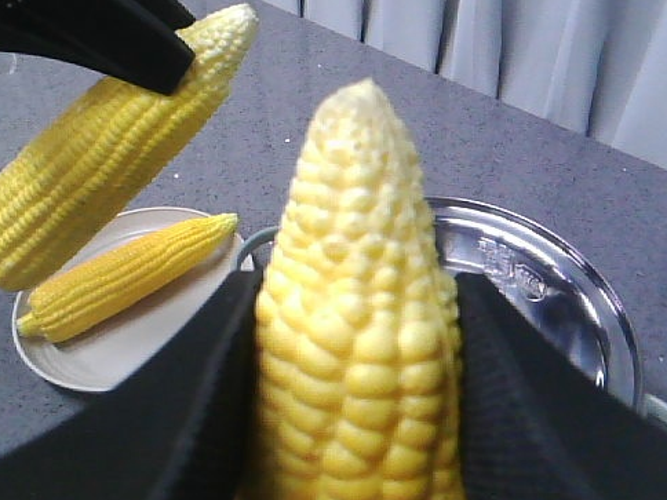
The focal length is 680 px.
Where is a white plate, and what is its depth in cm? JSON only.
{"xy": [95, 360], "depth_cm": 52.1}
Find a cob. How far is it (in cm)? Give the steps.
Pixel: (87, 165)
Edge pixels: (73, 102), (149, 181)
Size in pixels = √((149 − 73)² + (181 − 102)²) = 110 px
Real size ≈ 4.7 cm
Distance from the camera = focal length × real size ÷ size in pixels = 680 × 4.7 ÷ 110 = 29.1 cm
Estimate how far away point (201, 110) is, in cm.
30.2
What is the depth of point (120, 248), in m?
0.571
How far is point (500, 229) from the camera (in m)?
0.481
